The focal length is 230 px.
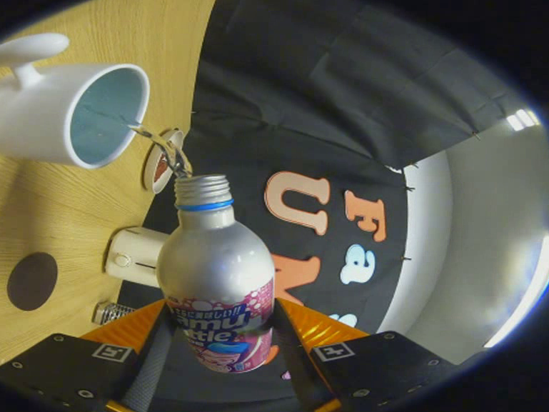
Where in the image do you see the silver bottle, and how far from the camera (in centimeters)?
(215, 267), 10.0 centimeters

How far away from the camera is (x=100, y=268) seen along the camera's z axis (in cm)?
37.8

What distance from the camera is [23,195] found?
11.5cm

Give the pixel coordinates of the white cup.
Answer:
[57,113]

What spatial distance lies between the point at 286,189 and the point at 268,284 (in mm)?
848

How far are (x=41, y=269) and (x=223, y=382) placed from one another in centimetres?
90.0

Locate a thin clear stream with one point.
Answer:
(168, 148)

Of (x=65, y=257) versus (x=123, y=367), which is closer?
(x=123, y=367)

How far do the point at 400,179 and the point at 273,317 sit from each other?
52.85 inches

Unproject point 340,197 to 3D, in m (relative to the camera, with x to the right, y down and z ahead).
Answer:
(0.299, -0.046, 1.030)

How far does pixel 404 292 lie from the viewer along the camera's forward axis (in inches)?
56.47

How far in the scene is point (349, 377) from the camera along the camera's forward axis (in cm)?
5.7

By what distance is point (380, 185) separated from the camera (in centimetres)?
113.9

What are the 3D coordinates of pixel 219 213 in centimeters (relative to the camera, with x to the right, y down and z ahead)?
(-2.6, 0.4, 10.8)

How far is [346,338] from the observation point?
9.1 cm

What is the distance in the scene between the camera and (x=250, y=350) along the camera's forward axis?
11.9 centimetres

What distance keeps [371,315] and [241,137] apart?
1.119 m

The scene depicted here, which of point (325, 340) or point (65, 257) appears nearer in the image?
point (325, 340)

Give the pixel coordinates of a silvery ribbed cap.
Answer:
(110, 312)

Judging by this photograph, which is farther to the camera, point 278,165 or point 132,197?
point 278,165

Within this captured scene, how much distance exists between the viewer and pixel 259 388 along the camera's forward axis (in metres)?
0.714

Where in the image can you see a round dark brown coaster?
[31,280]
